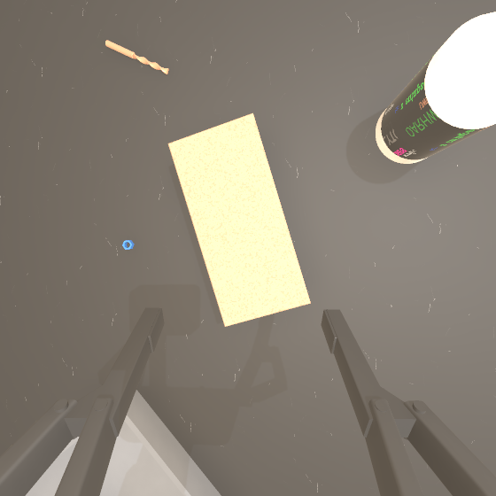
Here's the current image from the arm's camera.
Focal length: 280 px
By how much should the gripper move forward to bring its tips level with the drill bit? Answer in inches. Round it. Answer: 9 in
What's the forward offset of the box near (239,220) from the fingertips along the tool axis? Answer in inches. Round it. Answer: 4 in
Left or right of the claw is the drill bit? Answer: left
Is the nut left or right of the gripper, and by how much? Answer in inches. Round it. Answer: left by 5 in
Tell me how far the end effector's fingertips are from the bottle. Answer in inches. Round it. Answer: 7 in
